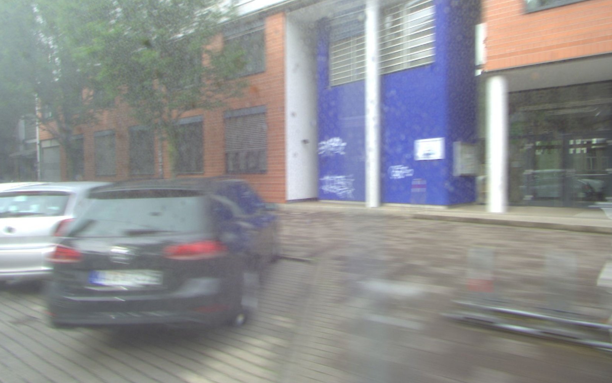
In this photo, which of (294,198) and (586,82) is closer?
(586,82)

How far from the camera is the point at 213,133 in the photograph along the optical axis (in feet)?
52.7

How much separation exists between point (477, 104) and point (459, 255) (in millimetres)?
8109

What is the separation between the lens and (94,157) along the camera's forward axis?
21883mm

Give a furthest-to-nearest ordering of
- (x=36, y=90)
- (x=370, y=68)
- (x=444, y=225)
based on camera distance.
1. (x=36, y=90)
2. (x=444, y=225)
3. (x=370, y=68)

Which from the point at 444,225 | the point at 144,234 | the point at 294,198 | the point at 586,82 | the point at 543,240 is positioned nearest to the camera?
the point at 144,234

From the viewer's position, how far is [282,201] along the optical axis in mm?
14038

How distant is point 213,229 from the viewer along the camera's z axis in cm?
319

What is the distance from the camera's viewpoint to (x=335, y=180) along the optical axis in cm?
1405

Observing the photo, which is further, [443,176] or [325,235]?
[443,176]

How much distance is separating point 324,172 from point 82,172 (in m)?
17.0

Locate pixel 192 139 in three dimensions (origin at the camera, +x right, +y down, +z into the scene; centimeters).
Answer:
(-525, -229, 1707)

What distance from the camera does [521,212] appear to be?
1045 centimetres

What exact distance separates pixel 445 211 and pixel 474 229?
2358 millimetres

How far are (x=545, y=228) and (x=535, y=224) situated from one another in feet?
0.67

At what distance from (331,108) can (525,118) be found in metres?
6.51

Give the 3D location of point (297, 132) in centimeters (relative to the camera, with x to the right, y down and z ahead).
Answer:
(-35, -223, 1453)

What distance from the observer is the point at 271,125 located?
46.6 ft

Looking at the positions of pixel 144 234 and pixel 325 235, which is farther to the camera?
pixel 325 235

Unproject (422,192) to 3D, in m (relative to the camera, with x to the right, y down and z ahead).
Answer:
(3.27, 0.03, 10.68)

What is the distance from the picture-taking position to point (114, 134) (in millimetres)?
20701

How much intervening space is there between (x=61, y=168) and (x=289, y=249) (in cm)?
2391

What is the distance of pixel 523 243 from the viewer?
699 centimetres
